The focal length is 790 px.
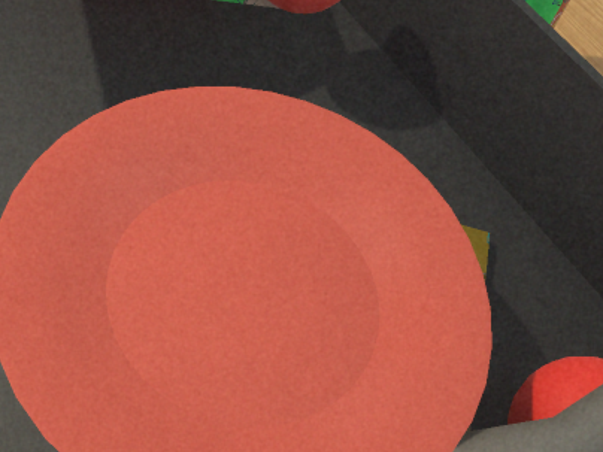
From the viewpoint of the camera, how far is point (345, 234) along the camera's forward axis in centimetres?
39.4

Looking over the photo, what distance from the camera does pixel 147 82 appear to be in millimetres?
528

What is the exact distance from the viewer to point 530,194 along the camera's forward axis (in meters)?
0.512

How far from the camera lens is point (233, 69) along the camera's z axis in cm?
54.7

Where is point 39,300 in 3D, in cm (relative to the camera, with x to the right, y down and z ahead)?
(-10.7, 3.0, 32.2)

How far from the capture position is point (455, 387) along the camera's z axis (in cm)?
34.4

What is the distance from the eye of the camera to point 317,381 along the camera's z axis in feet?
1.134

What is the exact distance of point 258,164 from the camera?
401 millimetres

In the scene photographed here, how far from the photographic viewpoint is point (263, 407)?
0.333 meters

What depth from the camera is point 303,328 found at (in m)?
0.358
